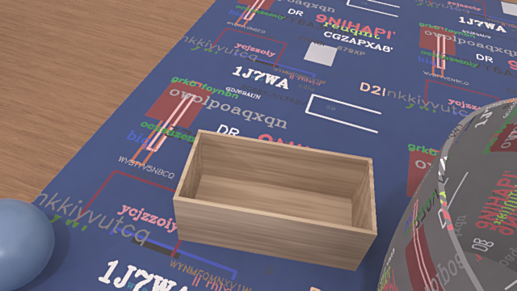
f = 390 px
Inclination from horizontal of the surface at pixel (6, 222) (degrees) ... 23°
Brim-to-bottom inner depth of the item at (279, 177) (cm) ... 4.9 centimeters
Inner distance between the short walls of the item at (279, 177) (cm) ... 12.5 centimeters
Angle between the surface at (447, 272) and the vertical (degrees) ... 0°
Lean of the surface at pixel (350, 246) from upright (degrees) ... 0°
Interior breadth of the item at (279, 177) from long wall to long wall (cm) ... 5.9 centimeters
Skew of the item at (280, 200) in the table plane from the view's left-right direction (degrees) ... 9°
